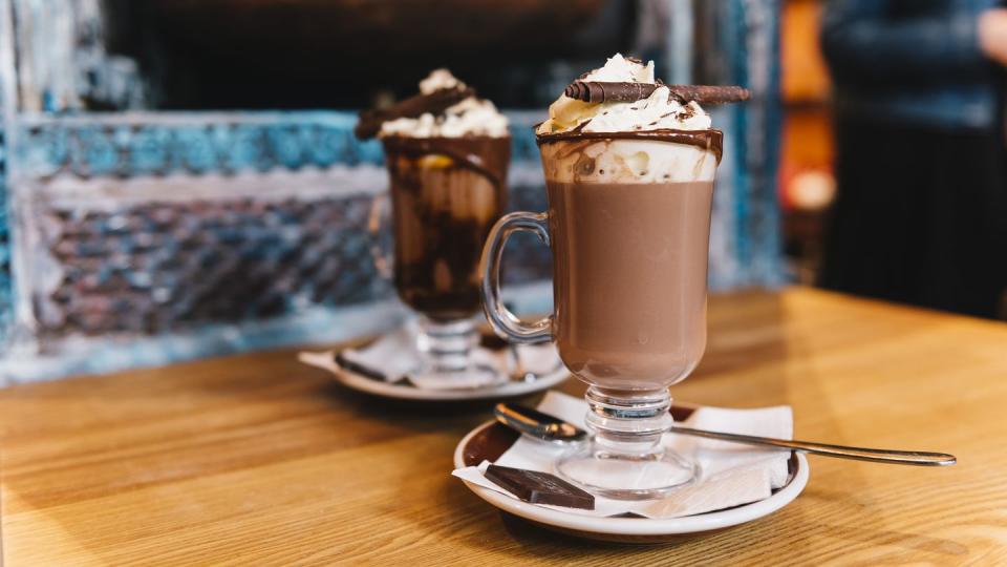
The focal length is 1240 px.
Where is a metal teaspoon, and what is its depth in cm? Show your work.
Pixel: (578, 435)
Edge pixels: (496, 419), (956, 460)
Span in the image = √((956 - 496)² + (460 - 419)²) = 462 px
Actual span ≈ 20.1 cm
Distance from the camera = focal length · actual span / span in the image = 1240 · 20.1 / 462 = 53.9 cm
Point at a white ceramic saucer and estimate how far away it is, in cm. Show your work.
Pixel: (618, 526)
Edge pixels: (454, 463), (791, 501)
Span in the image = √((791 - 454)² + (501 - 463)²) = 339 px
Actual span ≈ 12.2 cm
Distance from the camera = focal length · actual span / span in the image = 1240 · 12.2 / 339 = 44.6 cm
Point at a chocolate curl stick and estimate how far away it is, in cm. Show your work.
Pixel: (647, 89)
Edge pixels: (563, 91), (750, 93)
Span in the image = √((750 - 563)² + (93 - 91)²) = 187 px
Actual span ≈ 7.3 cm
Distance from the camera = focal length · actual span / span in the image = 1240 · 7.3 / 187 = 48.4 cm
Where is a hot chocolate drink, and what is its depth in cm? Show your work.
Pixel: (621, 263)
Edge pixels: (615, 496), (627, 61)
Span in the image = √((627 - 615)² + (496 - 61)²) = 435 px
Actual span ≈ 17.8 cm
Distance from the camera = focal length · actual span / span in the image = 1240 · 17.8 / 435 = 50.7 cm
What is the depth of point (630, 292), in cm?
50.8
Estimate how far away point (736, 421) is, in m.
0.550
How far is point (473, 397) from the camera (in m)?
0.616
